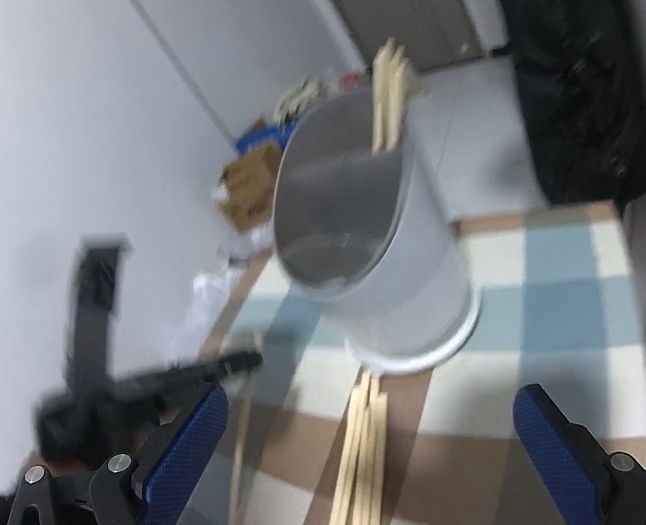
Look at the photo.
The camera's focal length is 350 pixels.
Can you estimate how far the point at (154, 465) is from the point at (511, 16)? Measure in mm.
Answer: 439 millimeters
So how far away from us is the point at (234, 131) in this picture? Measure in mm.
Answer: 1401 millimeters
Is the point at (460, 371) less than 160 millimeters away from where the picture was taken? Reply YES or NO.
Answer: NO
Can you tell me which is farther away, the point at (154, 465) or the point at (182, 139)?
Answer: the point at (182, 139)
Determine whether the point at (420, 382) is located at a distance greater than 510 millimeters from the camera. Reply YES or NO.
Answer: NO
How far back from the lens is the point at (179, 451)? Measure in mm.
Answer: 76 millimeters
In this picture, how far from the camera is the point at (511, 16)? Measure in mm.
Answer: 268 millimeters
